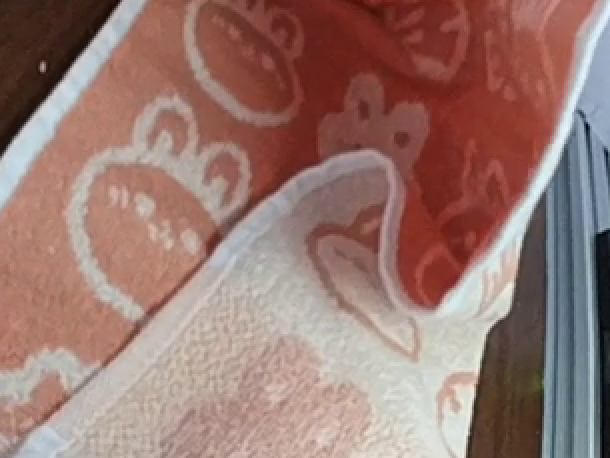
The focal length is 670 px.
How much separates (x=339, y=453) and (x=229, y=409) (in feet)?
0.102

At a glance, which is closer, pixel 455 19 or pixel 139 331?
pixel 139 331

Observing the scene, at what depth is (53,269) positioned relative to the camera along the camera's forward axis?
0.137 metres

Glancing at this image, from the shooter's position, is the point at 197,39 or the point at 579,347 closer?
the point at 197,39

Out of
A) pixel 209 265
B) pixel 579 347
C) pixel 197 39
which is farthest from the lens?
pixel 579 347

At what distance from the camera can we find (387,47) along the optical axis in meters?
0.238

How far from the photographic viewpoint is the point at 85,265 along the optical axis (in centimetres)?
14.4

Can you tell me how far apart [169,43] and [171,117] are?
0.97 inches

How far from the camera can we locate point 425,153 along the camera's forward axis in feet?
0.743

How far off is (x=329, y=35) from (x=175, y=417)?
0.153 m

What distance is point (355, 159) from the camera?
20.5cm

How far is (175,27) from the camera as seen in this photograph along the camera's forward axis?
18.9 cm

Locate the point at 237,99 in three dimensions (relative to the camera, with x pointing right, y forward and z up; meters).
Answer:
(-0.021, 0.198, 0.039)

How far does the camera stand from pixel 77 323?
0.448 feet

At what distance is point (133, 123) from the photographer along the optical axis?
168mm

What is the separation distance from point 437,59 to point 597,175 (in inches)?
9.90

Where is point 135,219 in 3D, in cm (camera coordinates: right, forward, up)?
(-4.0, 15.6, 0.2)

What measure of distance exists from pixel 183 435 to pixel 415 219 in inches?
3.96

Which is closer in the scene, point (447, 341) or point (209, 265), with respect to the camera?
point (209, 265)

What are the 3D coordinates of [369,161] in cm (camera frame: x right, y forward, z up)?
(2.0, 21.0, 2.1)

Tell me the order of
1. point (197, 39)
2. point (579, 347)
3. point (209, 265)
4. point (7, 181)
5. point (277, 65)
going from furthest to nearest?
point (579, 347)
point (277, 65)
point (197, 39)
point (209, 265)
point (7, 181)

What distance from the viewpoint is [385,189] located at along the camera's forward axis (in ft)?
0.716

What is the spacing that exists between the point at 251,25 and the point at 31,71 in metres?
0.086
